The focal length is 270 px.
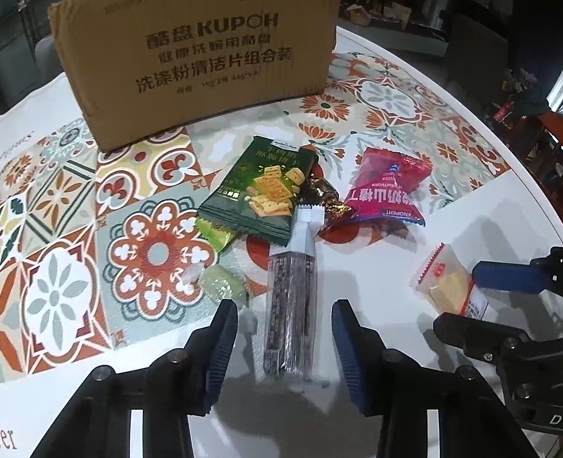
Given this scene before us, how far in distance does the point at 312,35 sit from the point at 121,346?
276 mm

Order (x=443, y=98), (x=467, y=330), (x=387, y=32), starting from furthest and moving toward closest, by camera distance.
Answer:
(x=387, y=32)
(x=443, y=98)
(x=467, y=330)

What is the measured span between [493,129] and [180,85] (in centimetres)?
67.7

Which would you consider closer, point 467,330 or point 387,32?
point 467,330

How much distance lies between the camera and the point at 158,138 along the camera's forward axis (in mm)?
213

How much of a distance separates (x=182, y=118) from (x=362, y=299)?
0.206m

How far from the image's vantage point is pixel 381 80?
298 millimetres

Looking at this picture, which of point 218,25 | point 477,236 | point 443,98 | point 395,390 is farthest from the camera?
point 443,98

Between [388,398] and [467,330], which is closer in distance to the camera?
[388,398]

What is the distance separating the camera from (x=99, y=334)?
0.124m

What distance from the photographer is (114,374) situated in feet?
0.216

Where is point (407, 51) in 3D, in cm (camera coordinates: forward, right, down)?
(198.7, 124.7, -178.6)

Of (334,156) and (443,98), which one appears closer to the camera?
(334,156)

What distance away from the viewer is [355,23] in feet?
5.327

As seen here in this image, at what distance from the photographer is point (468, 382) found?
0.057 m

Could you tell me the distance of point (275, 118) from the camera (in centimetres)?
23.1

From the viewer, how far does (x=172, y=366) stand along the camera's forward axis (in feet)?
0.230

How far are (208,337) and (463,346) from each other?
0.121 metres

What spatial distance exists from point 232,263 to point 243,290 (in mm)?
19

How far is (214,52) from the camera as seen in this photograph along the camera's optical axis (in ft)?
0.561

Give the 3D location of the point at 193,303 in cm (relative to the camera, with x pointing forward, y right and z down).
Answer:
(14.0, -5.0, 4.2)

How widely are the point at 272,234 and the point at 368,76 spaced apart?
287 mm

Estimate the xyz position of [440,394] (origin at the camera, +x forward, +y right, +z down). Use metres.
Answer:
(0.058, 0.048, 0.049)
